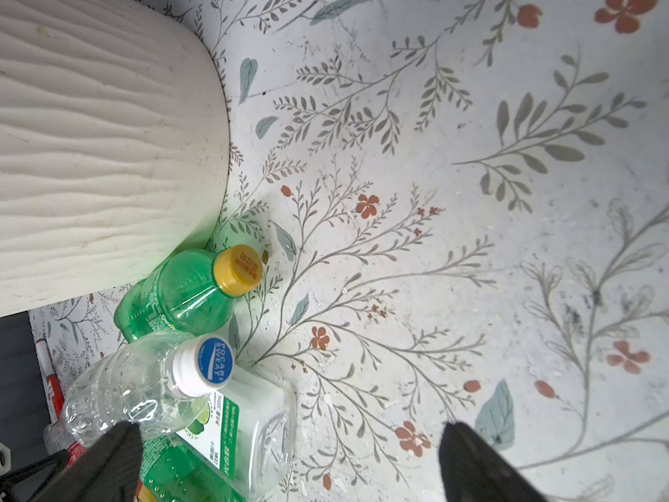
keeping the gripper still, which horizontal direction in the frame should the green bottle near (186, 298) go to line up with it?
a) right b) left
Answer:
a) right
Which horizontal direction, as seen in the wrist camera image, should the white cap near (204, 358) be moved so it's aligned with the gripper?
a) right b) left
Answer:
a) right
